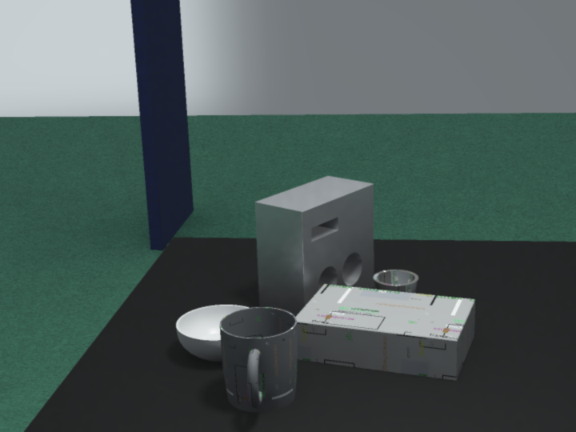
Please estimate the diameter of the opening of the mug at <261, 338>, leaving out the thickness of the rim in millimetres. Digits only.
70
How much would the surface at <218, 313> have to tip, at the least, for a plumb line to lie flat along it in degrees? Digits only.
8
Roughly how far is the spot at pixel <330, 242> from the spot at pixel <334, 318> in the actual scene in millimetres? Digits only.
133
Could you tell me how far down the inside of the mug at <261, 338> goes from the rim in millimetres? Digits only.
75
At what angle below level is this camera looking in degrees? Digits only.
17
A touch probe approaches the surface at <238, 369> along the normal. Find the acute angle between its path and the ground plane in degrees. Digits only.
2
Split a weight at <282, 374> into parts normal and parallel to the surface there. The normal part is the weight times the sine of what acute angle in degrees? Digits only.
3
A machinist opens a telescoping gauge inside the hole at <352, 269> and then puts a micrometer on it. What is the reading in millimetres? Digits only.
41
